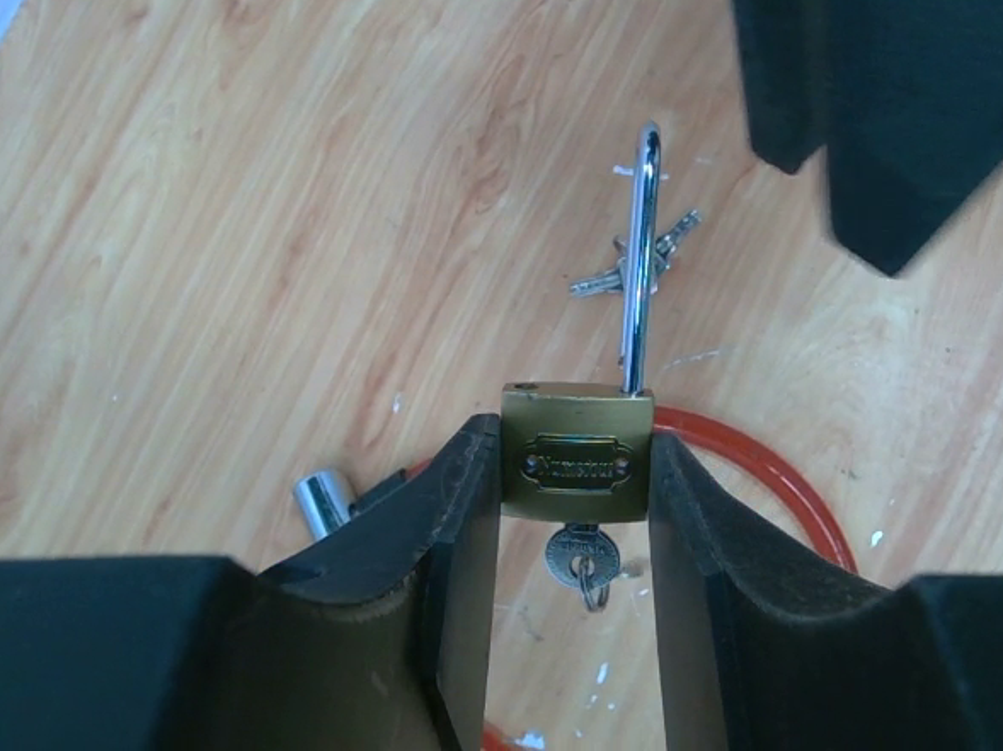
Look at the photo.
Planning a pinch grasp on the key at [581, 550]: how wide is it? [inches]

0.6 inches.

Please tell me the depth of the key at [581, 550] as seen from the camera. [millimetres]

152 millimetres.

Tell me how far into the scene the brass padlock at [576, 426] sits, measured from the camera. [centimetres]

14.0 centimetres.

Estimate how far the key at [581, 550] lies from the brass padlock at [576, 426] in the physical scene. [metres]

0.030 metres.

